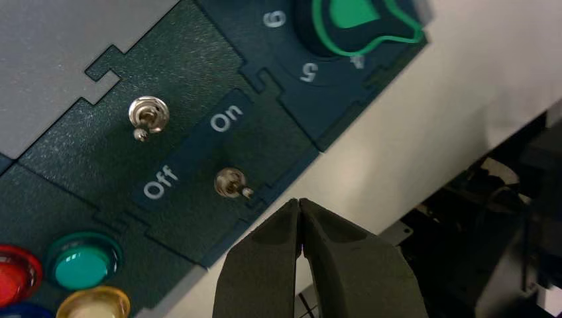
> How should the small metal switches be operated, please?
Push the tip of the lever gently to one side until it flips, without forcing it.
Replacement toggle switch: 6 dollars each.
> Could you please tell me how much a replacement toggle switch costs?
A replacement toggle switch costs 6 dollars.
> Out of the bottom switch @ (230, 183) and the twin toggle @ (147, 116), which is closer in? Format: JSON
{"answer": "twin toggle"}
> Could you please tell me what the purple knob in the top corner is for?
The knob there is green, not purple.
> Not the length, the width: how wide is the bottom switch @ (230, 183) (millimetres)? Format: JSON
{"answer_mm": 17}
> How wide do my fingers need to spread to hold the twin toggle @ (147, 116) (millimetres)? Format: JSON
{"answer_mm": 17}
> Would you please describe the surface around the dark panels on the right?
The dark panels sit beside a plain, pale, smooth surface.
